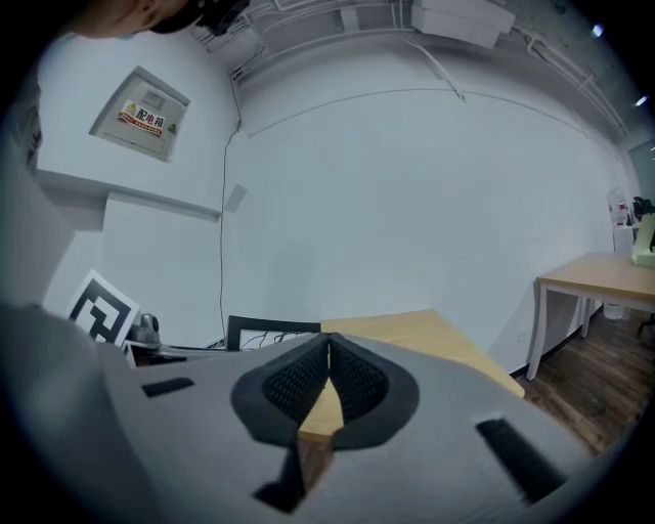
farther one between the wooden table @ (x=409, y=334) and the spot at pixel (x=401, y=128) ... spot at pixel (x=401, y=128)
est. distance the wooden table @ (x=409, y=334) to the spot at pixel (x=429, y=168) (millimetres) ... 781
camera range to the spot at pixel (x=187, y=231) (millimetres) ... 683
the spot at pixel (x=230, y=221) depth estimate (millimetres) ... 950
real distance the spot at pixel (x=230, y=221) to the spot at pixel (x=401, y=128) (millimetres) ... 1220
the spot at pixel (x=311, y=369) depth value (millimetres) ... 83
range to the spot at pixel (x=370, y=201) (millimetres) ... 728
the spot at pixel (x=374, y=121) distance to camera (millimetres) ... 706
